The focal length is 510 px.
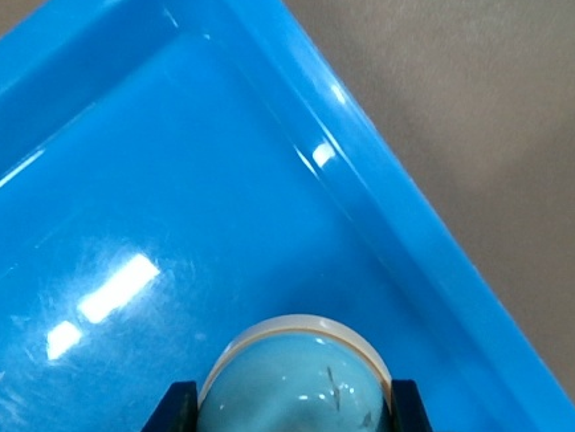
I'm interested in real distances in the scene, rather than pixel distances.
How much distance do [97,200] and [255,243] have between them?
0.062 m

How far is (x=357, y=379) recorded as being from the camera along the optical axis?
139 millimetres

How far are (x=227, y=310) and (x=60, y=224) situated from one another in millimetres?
72

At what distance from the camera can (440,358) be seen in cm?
19.2

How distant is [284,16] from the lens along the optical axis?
6.33 inches

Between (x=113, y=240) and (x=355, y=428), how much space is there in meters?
0.118

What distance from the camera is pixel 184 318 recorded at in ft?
0.660

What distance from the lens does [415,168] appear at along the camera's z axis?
192 millimetres

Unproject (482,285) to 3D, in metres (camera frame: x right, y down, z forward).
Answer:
(0.063, 0.022, 0.161)

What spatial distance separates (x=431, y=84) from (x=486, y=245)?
0.214 feet

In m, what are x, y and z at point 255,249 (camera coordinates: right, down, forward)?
(-0.012, 0.013, 0.196)

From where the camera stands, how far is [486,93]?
0.614ft

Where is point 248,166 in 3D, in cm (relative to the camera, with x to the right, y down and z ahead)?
(-1.4, -1.9, 19.4)

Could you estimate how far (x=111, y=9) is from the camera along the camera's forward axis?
0.168 m

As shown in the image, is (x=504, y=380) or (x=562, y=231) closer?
(x=504, y=380)

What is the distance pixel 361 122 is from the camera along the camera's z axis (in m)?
0.160

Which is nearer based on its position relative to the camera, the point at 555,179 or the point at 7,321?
the point at 555,179

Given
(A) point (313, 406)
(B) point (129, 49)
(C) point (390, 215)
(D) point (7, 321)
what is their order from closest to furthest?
(A) point (313, 406)
(C) point (390, 215)
(B) point (129, 49)
(D) point (7, 321)

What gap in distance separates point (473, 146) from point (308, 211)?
0.221 feet

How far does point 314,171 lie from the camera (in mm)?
190

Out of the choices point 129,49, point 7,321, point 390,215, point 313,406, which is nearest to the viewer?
point 313,406

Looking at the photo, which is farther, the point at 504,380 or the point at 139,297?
the point at 139,297

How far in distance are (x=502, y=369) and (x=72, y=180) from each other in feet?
0.556
